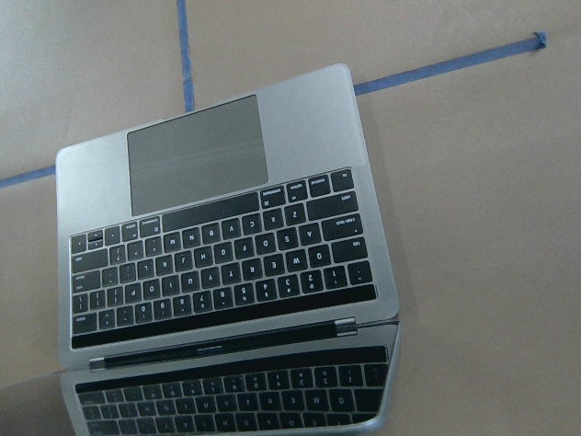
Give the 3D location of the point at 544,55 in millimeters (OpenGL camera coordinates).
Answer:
(193, 124, -321)

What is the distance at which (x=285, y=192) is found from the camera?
35.2 cm

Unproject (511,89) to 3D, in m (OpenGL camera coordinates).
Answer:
(0.169, 0.098, -0.323)

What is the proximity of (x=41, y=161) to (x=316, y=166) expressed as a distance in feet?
0.998

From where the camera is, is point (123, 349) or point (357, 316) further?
point (123, 349)

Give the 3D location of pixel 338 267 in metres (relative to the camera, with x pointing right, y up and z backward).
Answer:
(0.037, -0.038, -0.325)

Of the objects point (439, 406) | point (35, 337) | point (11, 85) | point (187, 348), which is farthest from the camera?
point (11, 85)

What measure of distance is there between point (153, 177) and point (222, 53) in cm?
13.7

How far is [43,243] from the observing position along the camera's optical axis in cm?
42.8

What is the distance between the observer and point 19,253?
43.5 centimetres

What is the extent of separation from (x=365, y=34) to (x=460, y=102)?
0.104 metres

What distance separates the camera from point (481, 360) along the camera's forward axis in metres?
0.292

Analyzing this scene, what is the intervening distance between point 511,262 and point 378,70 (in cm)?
18.6

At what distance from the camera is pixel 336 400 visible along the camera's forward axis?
0.252m

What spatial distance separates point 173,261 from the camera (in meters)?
0.370

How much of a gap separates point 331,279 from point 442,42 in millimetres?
213

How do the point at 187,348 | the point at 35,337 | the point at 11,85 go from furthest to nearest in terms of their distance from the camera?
the point at 11,85, the point at 35,337, the point at 187,348

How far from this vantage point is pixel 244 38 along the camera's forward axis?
40.7cm

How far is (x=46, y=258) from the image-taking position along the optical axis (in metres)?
0.423

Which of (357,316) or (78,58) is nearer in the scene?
(357,316)

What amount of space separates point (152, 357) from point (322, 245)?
172 mm

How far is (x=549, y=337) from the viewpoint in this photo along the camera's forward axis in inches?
11.15

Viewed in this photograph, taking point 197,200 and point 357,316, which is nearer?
point 357,316
